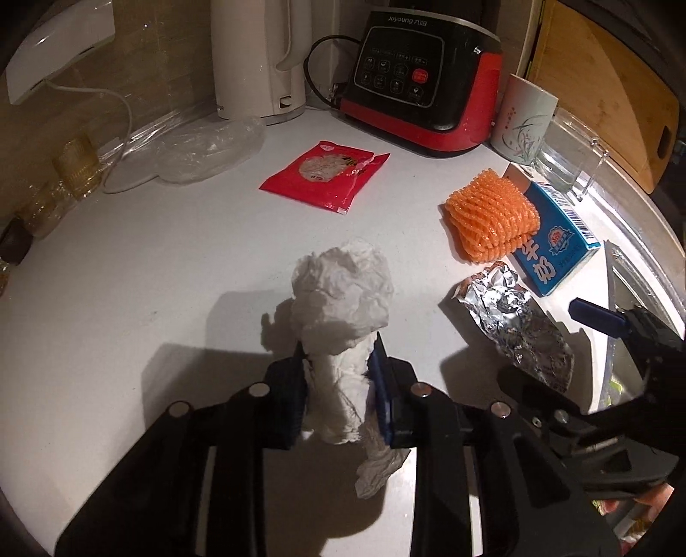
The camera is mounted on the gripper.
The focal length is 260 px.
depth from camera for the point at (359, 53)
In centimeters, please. 26.1 centimeters.
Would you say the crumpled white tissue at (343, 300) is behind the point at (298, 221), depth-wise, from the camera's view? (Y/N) N.
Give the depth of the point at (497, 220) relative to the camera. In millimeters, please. 165 millimeters.
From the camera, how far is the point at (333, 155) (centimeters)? 26.3 centimeters.
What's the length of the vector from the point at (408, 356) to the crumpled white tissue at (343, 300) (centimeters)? 8.3 centimeters.
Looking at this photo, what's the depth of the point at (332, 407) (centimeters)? 8.9 centimeters.
